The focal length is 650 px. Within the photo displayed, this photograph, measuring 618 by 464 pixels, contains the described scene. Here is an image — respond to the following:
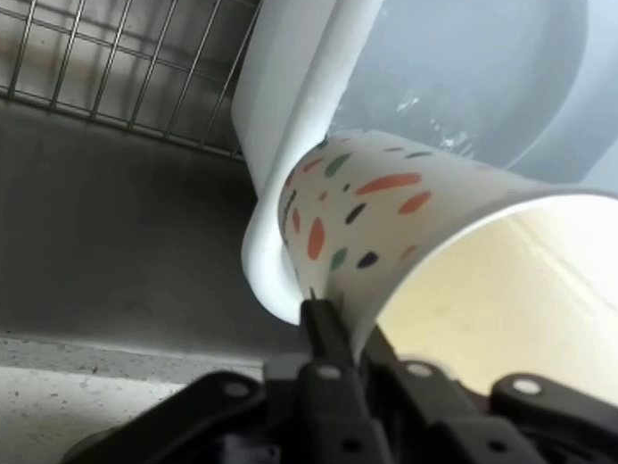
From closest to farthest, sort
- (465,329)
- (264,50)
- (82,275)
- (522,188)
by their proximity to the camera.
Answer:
(522,188) → (465,329) → (82,275) → (264,50)

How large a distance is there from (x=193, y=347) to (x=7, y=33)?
237mm

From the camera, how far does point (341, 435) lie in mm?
99

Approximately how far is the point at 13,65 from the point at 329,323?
34.2 cm

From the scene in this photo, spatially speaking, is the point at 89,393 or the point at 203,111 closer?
the point at 89,393

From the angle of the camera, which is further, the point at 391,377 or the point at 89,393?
the point at 89,393

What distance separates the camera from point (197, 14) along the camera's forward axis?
0.434 m

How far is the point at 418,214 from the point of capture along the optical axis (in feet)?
0.520

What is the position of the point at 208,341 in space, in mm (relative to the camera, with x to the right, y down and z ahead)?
(-52, 56, 328)

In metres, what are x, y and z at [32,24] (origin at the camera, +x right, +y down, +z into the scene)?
(-0.174, -0.131, 0.399)

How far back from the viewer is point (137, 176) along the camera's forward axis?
0.433 meters

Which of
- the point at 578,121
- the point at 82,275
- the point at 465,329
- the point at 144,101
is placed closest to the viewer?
the point at 465,329

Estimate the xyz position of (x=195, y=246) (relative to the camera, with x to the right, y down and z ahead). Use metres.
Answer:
(-0.070, 0.009, 0.396)

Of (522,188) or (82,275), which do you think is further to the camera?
(82,275)

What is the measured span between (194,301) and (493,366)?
0.605ft

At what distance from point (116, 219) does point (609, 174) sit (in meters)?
0.352

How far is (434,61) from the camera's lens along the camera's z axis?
0.448 metres

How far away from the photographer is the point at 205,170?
47.9cm

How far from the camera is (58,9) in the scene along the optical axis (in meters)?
0.402

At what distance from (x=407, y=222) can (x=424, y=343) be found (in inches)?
2.89

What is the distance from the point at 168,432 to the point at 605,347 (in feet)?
0.461

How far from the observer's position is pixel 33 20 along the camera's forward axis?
395 millimetres

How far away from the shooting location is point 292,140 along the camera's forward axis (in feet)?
0.951
